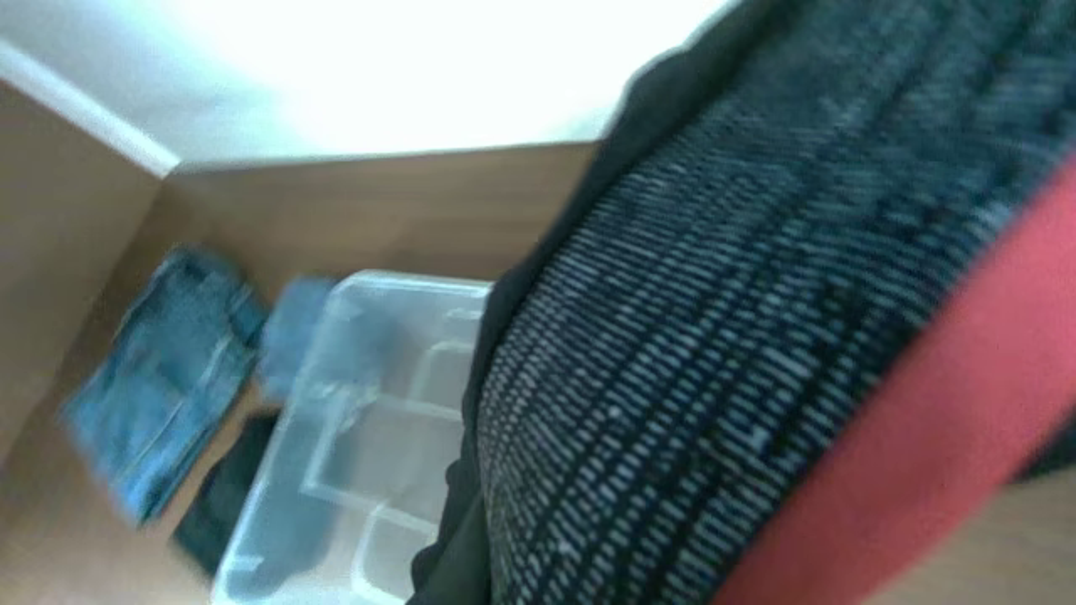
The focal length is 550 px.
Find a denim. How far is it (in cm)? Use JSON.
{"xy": [147, 409], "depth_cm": 67.3}
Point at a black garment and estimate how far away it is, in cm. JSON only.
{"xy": [207, 526], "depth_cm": 54.7}
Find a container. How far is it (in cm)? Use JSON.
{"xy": [345, 501], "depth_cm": 49.9}
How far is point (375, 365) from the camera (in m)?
0.536
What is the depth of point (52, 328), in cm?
85.5
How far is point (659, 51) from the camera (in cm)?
48.5
